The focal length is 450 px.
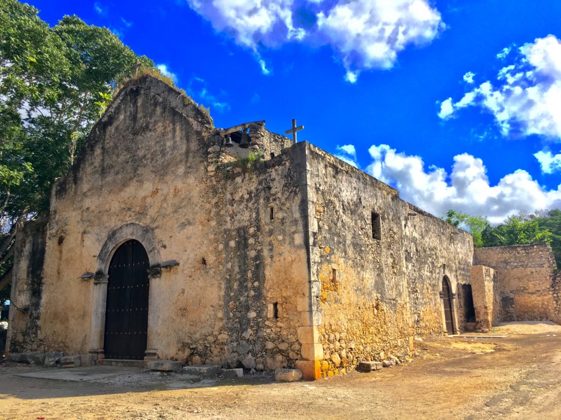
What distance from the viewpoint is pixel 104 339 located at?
10586mm

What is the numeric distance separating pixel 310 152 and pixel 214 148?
2.27 meters

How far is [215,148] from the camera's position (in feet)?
31.1

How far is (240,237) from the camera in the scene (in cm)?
861

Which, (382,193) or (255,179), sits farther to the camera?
(382,193)

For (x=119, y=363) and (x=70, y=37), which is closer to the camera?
(x=119, y=363)

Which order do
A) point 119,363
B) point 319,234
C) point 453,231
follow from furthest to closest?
1. point 453,231
2. point 119,363
3. point 319,234

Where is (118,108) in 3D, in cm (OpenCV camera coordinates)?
(-425, -269, 1184)

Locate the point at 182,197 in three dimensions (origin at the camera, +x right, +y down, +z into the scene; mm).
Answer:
(-2127, -267, 9742)

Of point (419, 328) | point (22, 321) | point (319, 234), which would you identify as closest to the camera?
point (319, 234)

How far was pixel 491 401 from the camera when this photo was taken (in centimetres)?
563

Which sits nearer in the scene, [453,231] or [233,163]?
[233,163]

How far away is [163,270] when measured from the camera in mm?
9641

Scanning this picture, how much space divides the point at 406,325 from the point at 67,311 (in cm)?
836

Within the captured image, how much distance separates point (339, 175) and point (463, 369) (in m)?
4.40

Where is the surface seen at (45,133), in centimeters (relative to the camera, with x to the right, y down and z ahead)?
(-801, -260, 1534)

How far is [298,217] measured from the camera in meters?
7.95

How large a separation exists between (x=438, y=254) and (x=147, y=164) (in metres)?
11.5

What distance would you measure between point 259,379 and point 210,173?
422cm

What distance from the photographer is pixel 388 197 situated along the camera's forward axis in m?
11.0

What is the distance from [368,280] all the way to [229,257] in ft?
9.73

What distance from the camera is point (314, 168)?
27.3 ft

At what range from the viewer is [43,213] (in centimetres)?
1400
